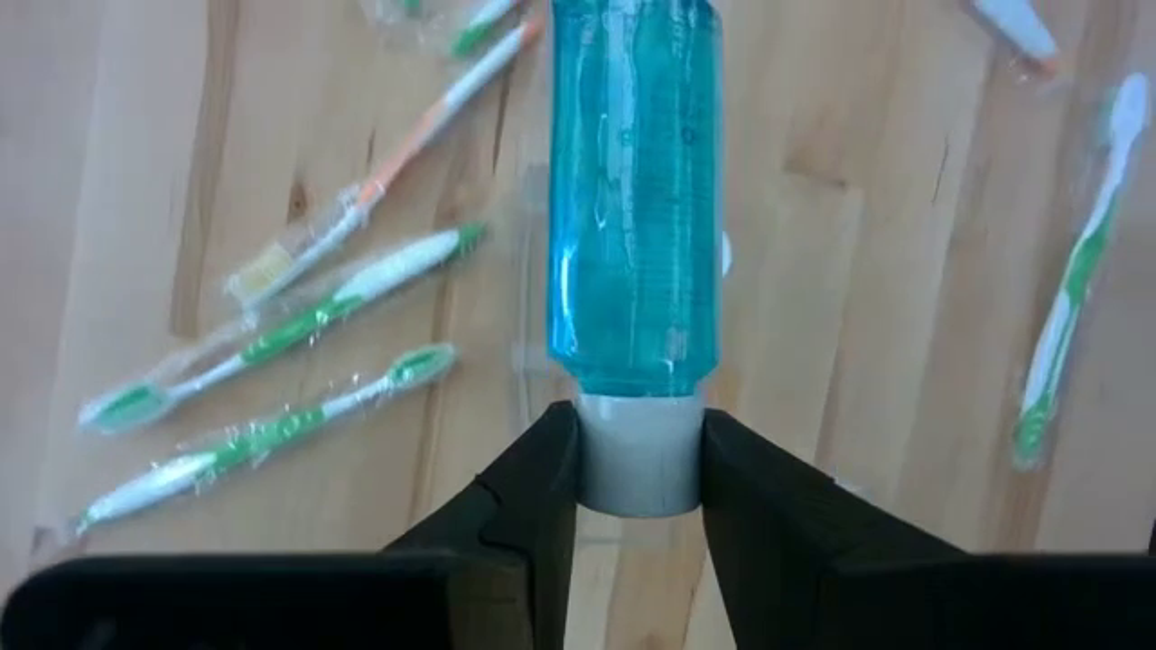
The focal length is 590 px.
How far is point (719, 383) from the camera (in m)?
0.28
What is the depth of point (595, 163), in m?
0.10
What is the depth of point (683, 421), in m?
0.10
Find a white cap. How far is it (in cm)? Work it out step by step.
Position in the image: (640, 430)
Edges: (638, 517), (640, 398)
Apparent size = √((640 − 638)² + (517 − 398)²) = 119 px
Real size ≈ 1.9 cm
Distance from the camera = focal length × real size ÷ apparent size = 590 × 1.9 ÷ 119 = 9.4 cm
